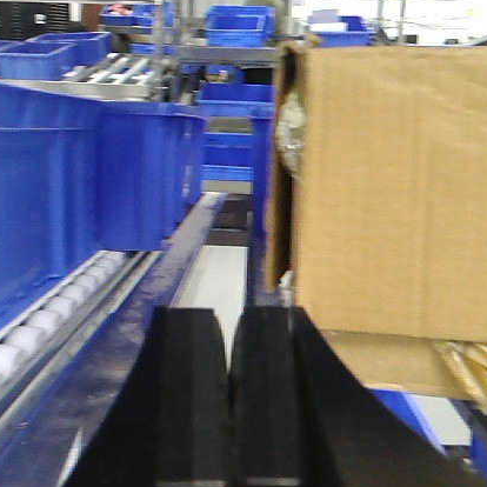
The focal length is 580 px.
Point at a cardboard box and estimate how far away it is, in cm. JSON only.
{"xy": [441, 217], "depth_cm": 30.3}
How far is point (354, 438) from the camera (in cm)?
7.2
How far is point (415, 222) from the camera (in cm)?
30.6
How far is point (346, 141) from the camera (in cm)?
30.9
